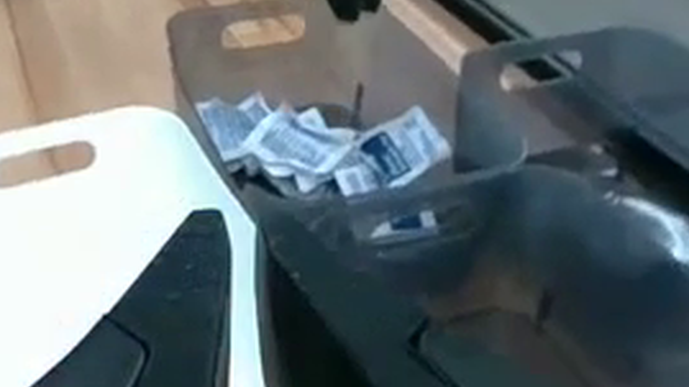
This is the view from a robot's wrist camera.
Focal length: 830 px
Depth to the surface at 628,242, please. 38.3 centimetres
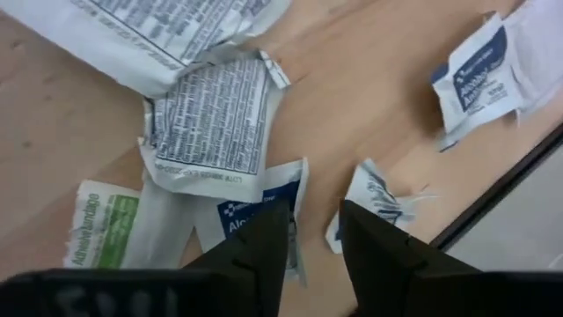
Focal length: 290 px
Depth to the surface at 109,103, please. 7.3 centimetres
